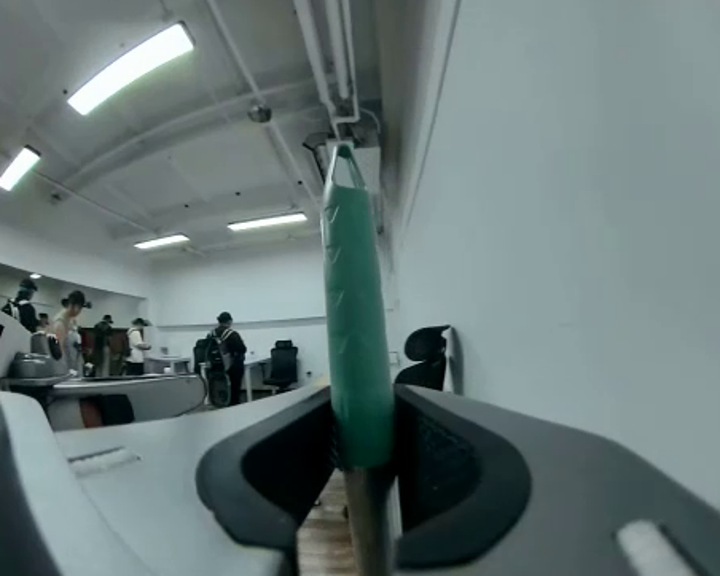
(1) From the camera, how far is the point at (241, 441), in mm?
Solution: 61 mm.
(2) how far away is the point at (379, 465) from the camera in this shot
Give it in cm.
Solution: 8.3 cm.
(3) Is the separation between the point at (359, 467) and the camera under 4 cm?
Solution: No.
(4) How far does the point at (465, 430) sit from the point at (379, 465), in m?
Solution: 0.039 m.
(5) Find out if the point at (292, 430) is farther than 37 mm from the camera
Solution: Yes.
